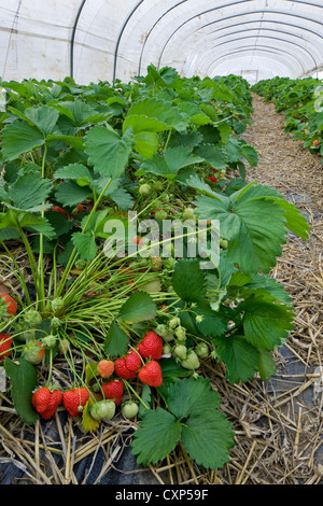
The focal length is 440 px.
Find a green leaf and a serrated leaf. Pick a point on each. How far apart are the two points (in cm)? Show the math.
Green leaf: at (248, 228), depth: about 55.5 cm
Serrated leaf: at (22, 387), depth: about 51.6 cm
Difference across the image: about 33.4 cm
Depth difference = 55.5 - 51.6 = 3.9 cm
Total distance = sqrt(difference across the image^2 + depth difference^2) = sqrt(33.4^2 + 3.9^2) = 33.6 cm
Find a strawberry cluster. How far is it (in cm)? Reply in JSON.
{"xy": [108, 389], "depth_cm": 55.0}
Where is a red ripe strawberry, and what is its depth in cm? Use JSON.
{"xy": [151, 346], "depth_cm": 57.3}
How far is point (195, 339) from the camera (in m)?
0.629
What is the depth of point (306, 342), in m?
0.765
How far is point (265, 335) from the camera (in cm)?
56.5
